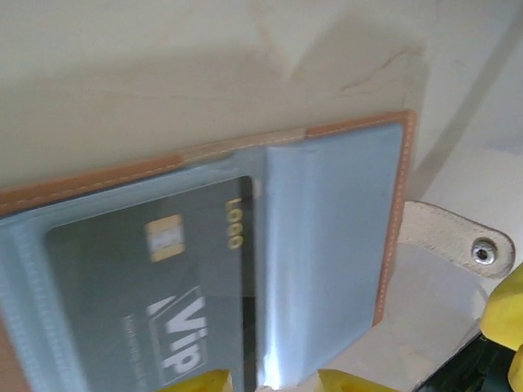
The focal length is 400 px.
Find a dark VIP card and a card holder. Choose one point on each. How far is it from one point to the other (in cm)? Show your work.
Dark VIP card: pixel (155, 277), depth ≈ 10.0 cm
Card holder: pixel (317, 189), depth ≈ 12.7 cm
Gap across the image ≈ 5.1 cm
Depth gap = 12.7 − 10.0 = 2.7 cm
Straight-line distance = √(gap across the image² + depth gap²) = √(5.1² + 2.7²) = 5.8 cm
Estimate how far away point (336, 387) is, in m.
0.080
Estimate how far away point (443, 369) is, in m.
0.323
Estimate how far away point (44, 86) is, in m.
0.078
